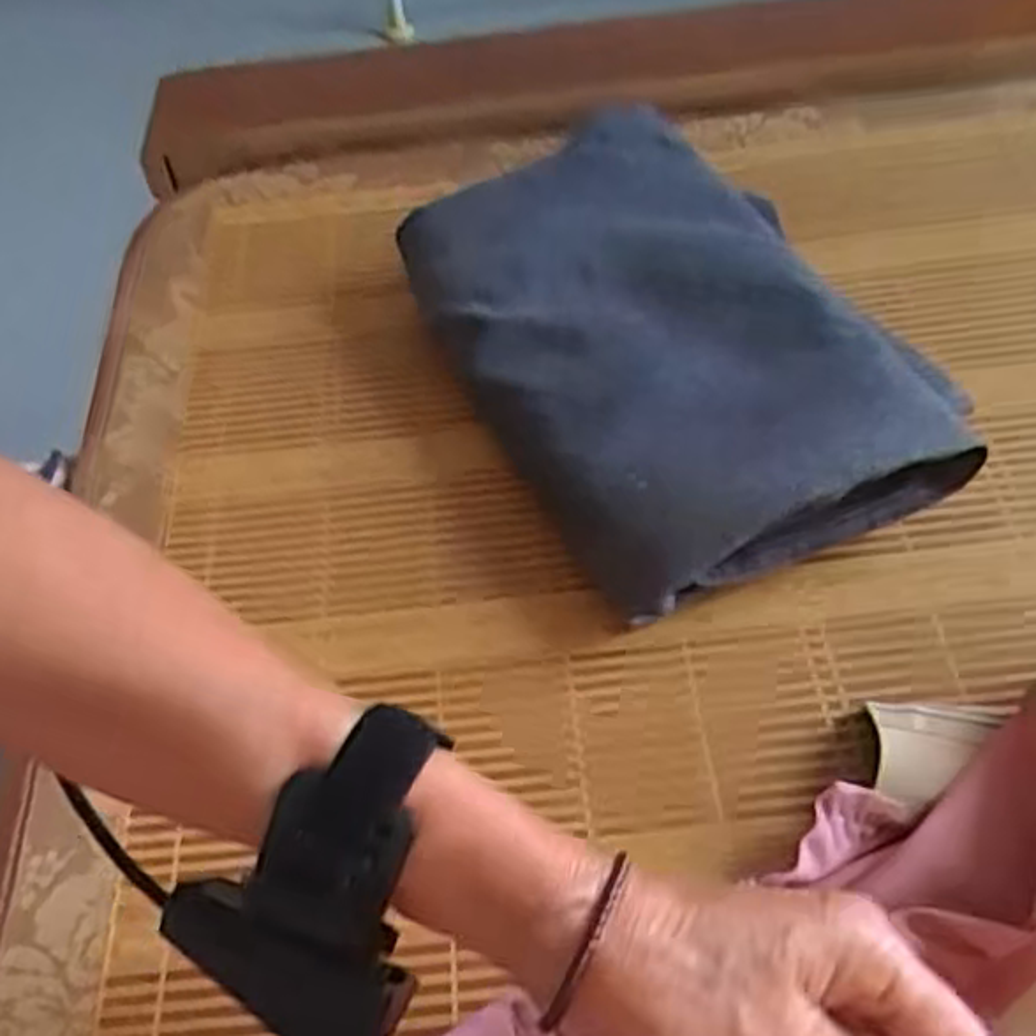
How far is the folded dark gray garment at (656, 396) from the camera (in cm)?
51.8
